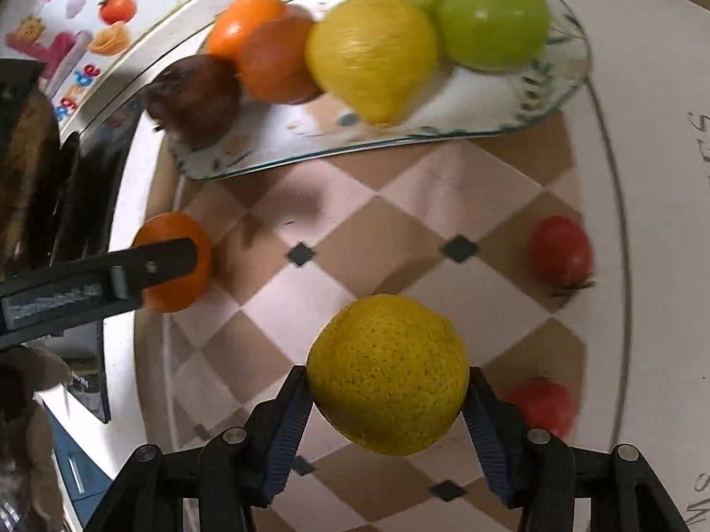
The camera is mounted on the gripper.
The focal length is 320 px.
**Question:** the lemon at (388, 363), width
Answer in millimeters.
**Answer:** 53 millimeters

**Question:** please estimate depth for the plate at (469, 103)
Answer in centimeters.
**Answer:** 13.6 centimeters

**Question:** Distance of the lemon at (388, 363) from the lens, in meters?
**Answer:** 0.092 meters

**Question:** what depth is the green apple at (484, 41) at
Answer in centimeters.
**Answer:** 10.7 centimeters

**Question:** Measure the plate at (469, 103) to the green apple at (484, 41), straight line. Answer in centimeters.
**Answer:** 3.4 centimeters

